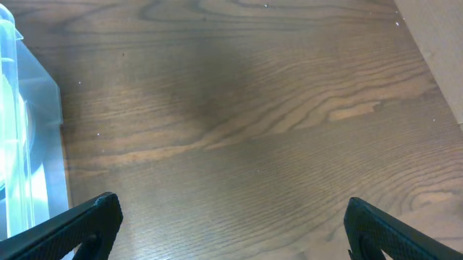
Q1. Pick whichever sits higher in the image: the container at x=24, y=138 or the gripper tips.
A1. In the image, the container at x=24, y=138 appears higher than the gripper tips.

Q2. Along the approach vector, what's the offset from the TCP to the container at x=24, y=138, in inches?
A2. The container at x=24, y=138: 4.4 in.

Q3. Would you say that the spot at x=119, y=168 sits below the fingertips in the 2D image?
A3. No.

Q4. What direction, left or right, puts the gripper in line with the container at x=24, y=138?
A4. That's left.

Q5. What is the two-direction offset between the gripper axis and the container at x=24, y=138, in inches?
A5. It's 7.2 in to the left and 0.9 in down in the gripper's frame.

